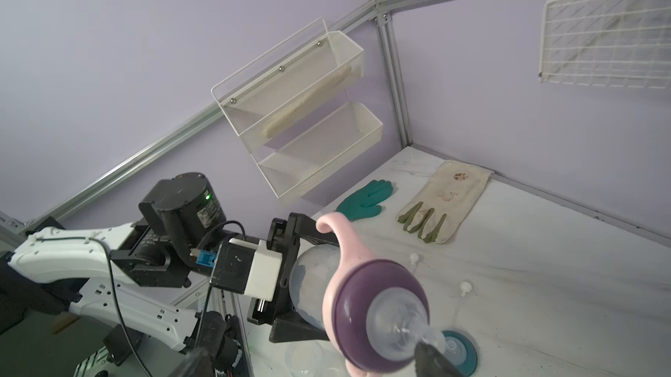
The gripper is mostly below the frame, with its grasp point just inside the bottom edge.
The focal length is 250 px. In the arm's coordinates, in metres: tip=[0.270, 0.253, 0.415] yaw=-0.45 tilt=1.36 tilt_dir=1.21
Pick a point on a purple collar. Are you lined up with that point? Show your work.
Purple collar: pixel (351, 308)
Where the gripper would land if it went straight down: below the picture
Gap right in the picture ≈ 0.010 m
Gap up in the picture ≈ 0.039 m
Picture right, in the arm's axes = (cos(yaw), sin(yaw)) = (cos(-0.45), sin(-0.45)) = (0.900, -0.435)
Picture up, in the arm's axes = (-sin(yaw), cos(yaw)) = (0.435, 0.900)
Move = gap right · picture right + gap up · picture up = 0.010 · (0.900, -0.435) + 0.039 · (0.435, 0.900) = (0.026, 0.031) m
Goal = tip + move = (0.270, 0.253) + (0.026, 0.031) = (0.296, 0.284) m
Length of the move = √(0.026² + 0.031²) = 0.040 m
Lined up (within 0.02 m)? 0.040 ≥ 0.02, so no
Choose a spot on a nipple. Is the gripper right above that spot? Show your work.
Nipple: pixel (401, 320)
Where the gripper would land if it went straight down: below the picture
Gap right in the picture ≈ 0.034 m
Gap up in the picture ≈ 0.032 m
Picture right, in the arm's axes = (cos(yaw), sin(yaw)) = (cos(-0.45), sin(-0.45)) = (0.900, -0.435)
Picture up, in the arm's axes = (-sin(yaw), cos(yaw)) = (0.435, 0.900)
Move = gap right · picture right + gap up · picture up = 0.034 · (0.900, -0.435) + 0.032 · (0.435, 0.900) = (0.045, 0.014) m
Goal = tip + move = (0.270, 0.253) + (0.045, 0.014) = (0.315, 0.267) m
Length of the move = √(0.045² + 0.014²) = 0.047 m
Lined up (within 0.02 m)? 0.047 ≥ 0.02, so no
